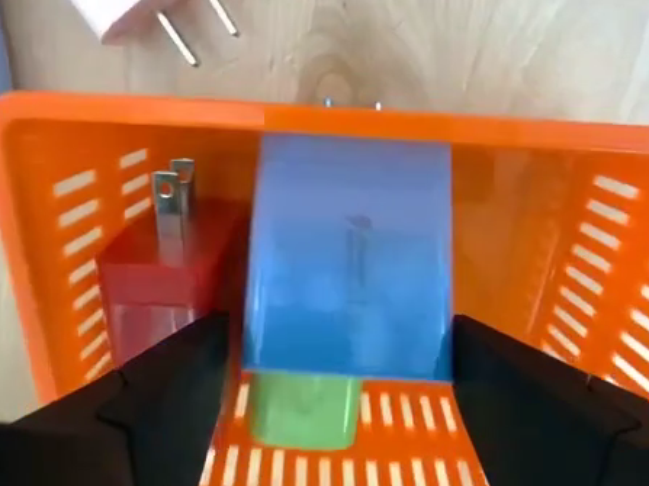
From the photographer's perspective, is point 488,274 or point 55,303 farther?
point 488,274

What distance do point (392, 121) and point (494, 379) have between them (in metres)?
0.049

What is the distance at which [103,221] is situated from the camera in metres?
0.108

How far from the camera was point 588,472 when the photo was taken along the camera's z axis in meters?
0.063

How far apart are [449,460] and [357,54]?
12.3cm

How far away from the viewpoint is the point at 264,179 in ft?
0.311

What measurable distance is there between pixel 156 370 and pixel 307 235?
3.8 cm

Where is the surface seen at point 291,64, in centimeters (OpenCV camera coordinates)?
(-0.9, -4.9, 12.9)

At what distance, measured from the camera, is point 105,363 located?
0.376ft

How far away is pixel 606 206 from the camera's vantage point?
0.134 meters

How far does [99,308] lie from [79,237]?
0.066 ft

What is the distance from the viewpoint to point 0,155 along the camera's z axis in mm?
78

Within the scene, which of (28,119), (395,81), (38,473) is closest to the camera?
(38,473)

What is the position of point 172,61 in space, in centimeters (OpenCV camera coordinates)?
(-4.2, -5.0, 12.8)

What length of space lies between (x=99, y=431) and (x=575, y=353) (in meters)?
0.138

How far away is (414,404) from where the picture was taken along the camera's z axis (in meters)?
0.162

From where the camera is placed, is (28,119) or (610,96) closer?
(28,119)

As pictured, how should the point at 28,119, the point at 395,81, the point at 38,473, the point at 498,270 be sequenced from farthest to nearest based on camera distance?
the point at 498,270 → the point at 395,81 → the point at 28,119 → the point at 38,473

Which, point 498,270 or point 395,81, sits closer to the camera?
point 395,81

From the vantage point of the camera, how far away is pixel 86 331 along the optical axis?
0.106 meters

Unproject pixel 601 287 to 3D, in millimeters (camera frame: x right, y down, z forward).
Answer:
(77, 13, 135)

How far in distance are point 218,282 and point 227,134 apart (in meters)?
0.049

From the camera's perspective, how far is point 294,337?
0.307 feet
